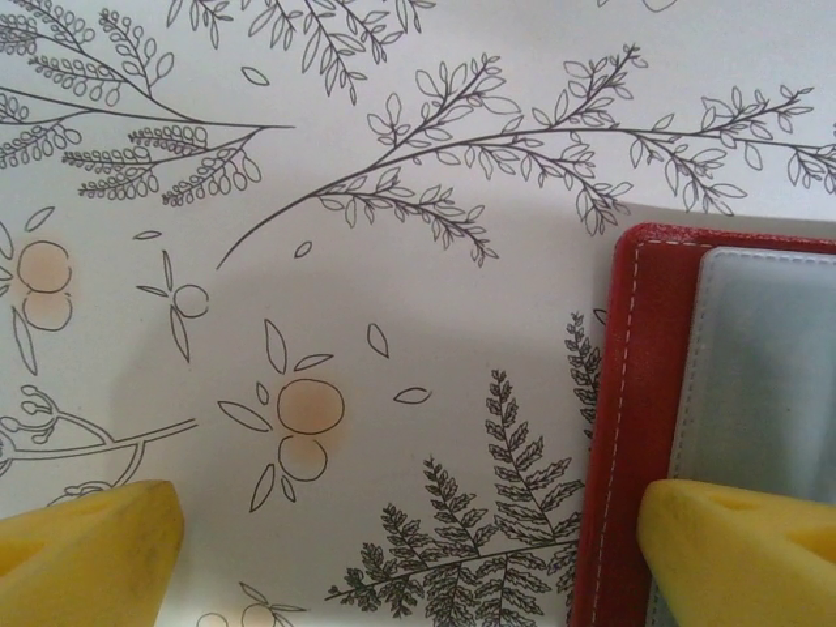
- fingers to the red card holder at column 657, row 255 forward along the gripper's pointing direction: 13 mm
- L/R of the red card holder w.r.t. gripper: Right
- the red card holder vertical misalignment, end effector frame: 43 mm up
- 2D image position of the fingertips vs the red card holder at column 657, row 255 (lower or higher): Lower
